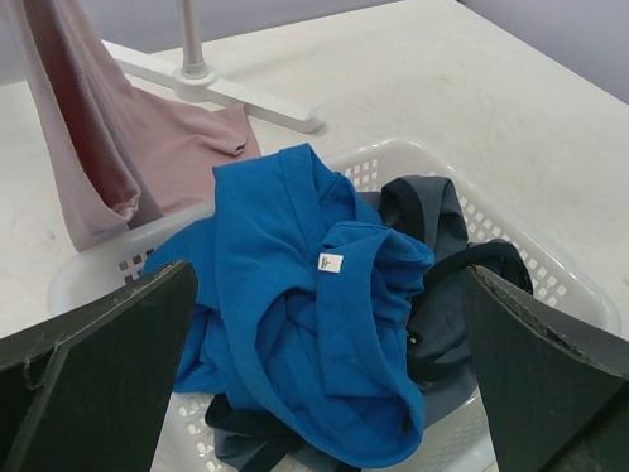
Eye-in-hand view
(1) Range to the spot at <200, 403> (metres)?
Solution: Estimated at 0.393m.
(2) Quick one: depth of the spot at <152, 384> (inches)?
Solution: I'd estimate 4.8in.
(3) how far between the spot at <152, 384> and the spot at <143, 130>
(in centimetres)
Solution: Roughly 50.9cm.
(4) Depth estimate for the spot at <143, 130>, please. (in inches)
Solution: It's 22.8in away.
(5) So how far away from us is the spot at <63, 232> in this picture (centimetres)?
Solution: Estimated at 50.0cm.
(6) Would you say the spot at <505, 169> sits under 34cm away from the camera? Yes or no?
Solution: No.
